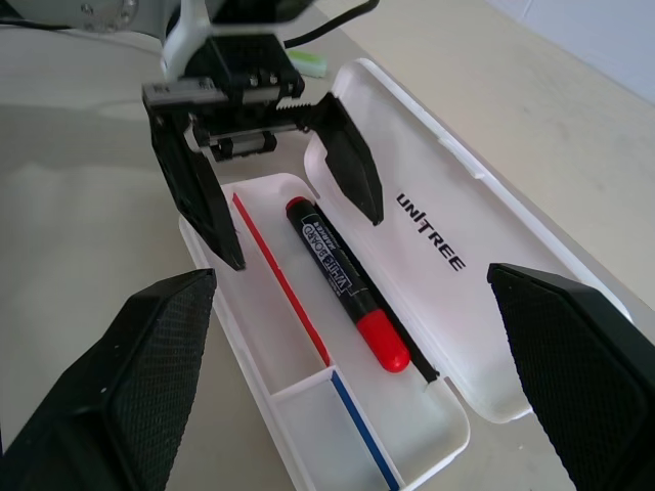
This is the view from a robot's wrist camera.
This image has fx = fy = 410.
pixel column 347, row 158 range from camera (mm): 239
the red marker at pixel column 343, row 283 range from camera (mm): 240
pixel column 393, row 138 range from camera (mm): 229
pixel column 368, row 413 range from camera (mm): 211
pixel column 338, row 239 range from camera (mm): 262
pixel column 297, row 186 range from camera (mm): 291
